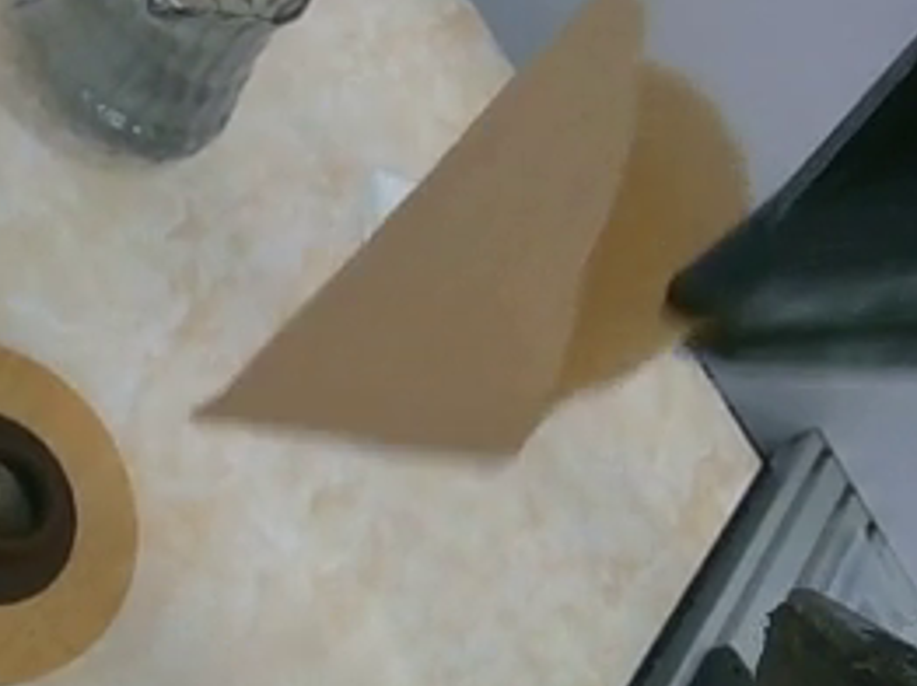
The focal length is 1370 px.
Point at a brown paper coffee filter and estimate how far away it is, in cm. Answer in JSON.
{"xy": [512, 285], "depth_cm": 18.4}
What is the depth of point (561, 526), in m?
0.682
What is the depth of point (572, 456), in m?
0.705
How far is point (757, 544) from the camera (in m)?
0.792
